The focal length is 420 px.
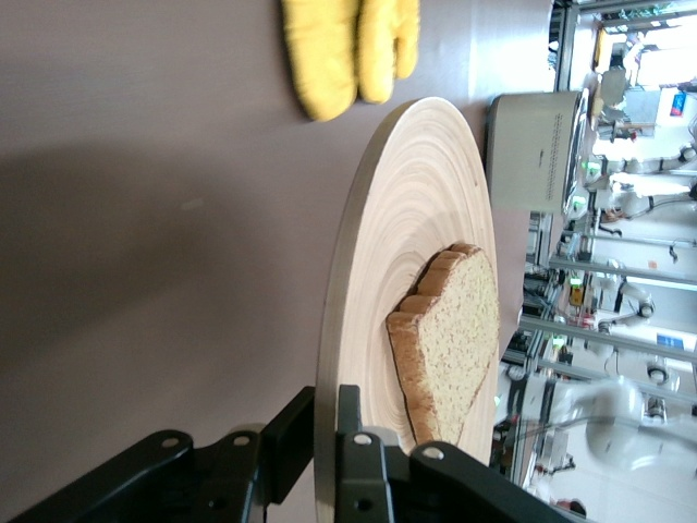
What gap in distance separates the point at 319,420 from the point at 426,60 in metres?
0.60

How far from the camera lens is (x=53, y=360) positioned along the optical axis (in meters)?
0.24

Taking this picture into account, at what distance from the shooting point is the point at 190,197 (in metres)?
0.31

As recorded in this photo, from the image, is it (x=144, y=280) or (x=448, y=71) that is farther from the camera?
(x=448, y=71)

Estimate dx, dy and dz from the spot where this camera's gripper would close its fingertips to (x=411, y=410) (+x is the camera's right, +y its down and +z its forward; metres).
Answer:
(0.047, 0.026, 0.095)

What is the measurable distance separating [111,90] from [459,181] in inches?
9.03

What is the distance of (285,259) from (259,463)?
311mm

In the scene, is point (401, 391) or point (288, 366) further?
point (288, 366)

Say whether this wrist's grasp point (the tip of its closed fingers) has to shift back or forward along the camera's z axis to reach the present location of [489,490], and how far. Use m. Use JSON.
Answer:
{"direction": "back", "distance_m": 0.068}

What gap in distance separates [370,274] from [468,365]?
0.459 ft

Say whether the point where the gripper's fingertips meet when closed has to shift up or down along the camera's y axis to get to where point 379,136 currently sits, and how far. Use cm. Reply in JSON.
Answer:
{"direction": "up", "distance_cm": 12.1}

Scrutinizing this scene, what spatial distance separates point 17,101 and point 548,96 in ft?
2.83

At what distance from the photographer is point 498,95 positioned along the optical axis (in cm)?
89.0

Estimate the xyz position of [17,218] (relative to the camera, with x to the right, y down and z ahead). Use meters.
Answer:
(-0.176, -0.025, 0.220)

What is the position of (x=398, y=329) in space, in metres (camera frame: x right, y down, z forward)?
(0.026, 0.036, 0.239)

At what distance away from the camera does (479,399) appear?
1.134 ft

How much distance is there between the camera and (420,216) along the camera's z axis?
0.27 meters

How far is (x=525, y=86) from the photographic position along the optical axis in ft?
3.85

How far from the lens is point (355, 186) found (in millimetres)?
169

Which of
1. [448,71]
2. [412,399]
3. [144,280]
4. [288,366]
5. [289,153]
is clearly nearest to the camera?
[412,399]

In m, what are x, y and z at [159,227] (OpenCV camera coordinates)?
(-0.133, -0.027, 0.291)

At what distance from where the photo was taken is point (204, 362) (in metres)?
0.34

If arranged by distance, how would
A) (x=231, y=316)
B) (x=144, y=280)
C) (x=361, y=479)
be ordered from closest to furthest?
(x=361, y=479), (x=144, y=280), (x=231, y=316)

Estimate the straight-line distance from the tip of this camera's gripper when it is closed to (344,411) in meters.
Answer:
0.03

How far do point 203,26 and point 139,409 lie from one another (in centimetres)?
27.5

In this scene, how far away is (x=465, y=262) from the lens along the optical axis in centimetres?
29.4

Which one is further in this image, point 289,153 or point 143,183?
point 289,153
